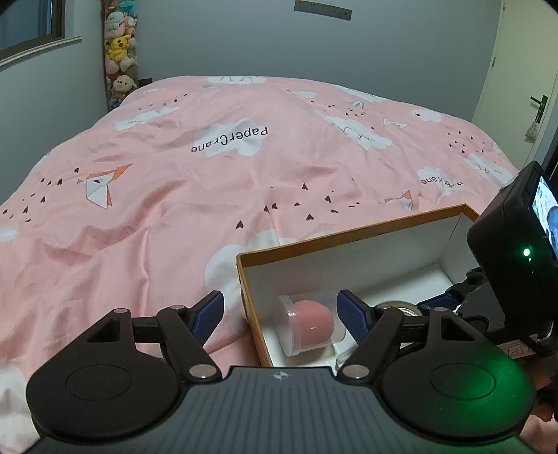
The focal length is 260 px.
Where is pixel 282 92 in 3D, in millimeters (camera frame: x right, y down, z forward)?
(6, -379, 627)

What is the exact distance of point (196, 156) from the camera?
1.629ft

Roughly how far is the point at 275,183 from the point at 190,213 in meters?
0.183

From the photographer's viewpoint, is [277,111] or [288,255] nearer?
[288,255]

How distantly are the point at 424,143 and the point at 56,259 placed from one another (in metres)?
0.981

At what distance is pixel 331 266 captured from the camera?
26.3 cm

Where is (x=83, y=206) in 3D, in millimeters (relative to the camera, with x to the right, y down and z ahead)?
(-294, -41, 308)

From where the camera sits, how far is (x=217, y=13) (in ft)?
4.348

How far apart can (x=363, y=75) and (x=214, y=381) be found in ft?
7.207

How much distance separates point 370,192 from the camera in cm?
45.1

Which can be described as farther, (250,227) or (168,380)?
(250,227)

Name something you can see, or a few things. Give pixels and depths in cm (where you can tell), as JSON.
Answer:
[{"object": "pink printed bedcover", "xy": [209, 175], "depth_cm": 44.8}, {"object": "door", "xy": [523, 87]}]

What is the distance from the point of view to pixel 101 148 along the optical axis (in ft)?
1.517

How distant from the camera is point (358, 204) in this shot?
0.411 metres

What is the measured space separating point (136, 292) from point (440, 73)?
8.270 feet

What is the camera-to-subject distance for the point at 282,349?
262 millimetres

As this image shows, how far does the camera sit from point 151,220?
1.091ft

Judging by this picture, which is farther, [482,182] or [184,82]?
[184,82]
